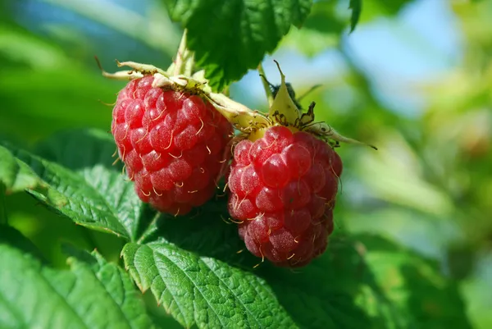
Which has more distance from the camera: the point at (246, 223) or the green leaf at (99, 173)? The green leaf at (99, 173)
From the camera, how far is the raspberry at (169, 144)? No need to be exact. 0.13 m
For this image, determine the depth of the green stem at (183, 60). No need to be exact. 0.13 m
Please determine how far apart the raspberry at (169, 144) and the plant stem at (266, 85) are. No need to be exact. 0.02 m
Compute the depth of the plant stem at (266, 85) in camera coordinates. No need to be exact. 0.13 m
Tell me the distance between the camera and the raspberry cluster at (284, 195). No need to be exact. 0.12 m
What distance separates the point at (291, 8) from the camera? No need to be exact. 0.12 m
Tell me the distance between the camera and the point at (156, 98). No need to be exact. 0.13 m
